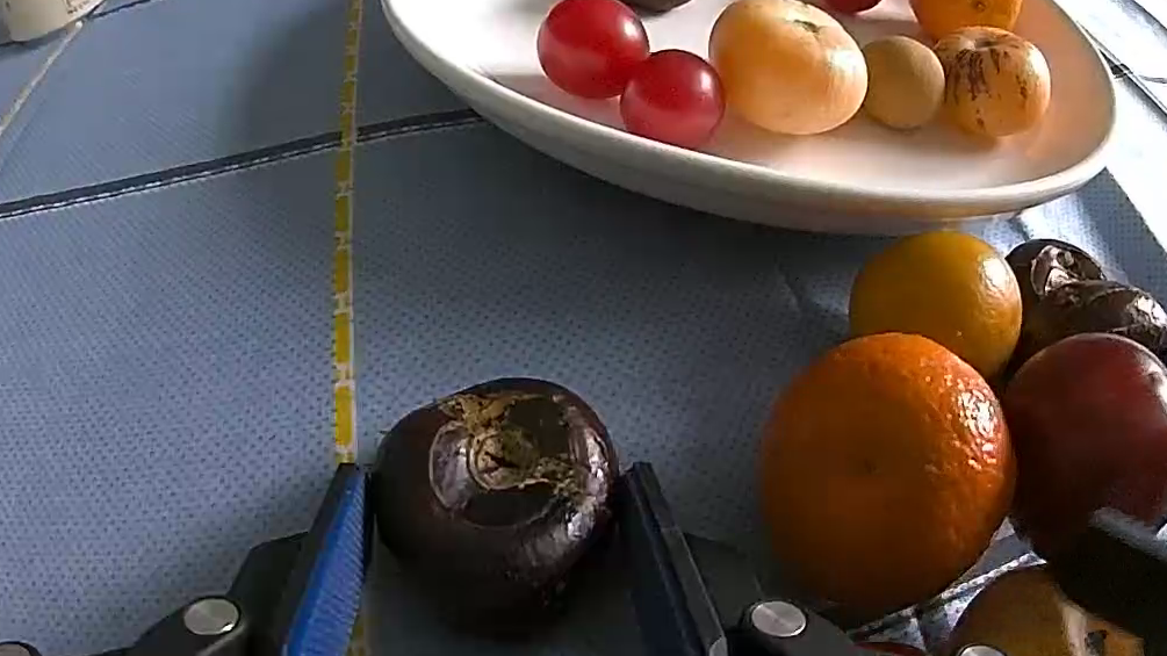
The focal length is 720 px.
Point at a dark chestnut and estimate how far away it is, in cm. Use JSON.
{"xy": [494, 499], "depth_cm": 11.2}
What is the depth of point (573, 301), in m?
0.17
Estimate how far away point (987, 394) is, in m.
0.09
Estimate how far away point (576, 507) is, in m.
0.11
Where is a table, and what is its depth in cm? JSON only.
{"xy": [87, 267], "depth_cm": 18.4}
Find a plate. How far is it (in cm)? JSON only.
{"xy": [470, 21], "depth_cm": 23.0}
